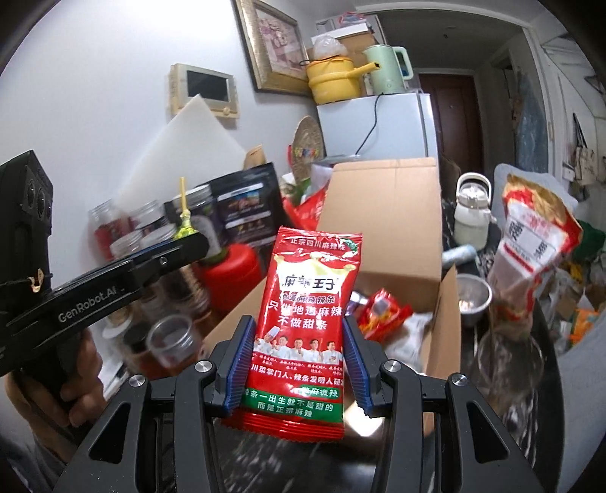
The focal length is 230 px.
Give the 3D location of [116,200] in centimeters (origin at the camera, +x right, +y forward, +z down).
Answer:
(-34.9, 33.5, -11.2)

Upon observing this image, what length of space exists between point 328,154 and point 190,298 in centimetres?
92.7

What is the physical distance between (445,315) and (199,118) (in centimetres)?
63.7

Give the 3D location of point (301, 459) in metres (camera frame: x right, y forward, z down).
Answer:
(0.003, 0.203, 0.239)

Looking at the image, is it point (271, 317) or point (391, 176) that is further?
point (391, 176)

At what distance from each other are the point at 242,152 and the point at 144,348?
1.823 feet

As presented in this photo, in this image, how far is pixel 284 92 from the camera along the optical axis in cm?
77.7

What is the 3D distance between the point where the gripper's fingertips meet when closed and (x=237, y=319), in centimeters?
19.2

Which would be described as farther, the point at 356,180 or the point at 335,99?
the point at 335,99

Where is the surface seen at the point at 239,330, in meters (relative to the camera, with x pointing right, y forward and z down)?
(-0.028, 0.103, 0.034)

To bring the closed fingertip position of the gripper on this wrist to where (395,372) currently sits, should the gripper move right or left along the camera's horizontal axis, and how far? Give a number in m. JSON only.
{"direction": "right", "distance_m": 0.034}

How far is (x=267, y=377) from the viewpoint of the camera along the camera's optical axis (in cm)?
10.1

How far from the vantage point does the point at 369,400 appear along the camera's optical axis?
0.218ft

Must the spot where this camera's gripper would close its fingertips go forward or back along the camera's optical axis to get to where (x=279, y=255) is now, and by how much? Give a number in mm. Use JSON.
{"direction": "forward", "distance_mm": 20}

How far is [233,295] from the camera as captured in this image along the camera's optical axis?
0.36 m

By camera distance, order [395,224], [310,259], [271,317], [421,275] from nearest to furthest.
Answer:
[271,317]
[310,259]
[421,275]
[395,224]

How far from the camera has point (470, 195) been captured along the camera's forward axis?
42.3cm

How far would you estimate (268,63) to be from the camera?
617mm

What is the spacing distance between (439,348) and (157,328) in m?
0.39

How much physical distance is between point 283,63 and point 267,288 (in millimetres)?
1011

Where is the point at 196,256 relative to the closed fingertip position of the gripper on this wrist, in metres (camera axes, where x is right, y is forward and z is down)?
(-0.070, 0.017, -0.038)

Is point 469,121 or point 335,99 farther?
point 469,121

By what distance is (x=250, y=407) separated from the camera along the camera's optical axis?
0.305 feet

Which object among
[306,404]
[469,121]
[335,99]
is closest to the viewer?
[306,404]

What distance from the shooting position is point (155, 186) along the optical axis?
40.6 centimetres

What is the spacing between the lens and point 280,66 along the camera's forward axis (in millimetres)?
688

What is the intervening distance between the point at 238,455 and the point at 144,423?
0.26m
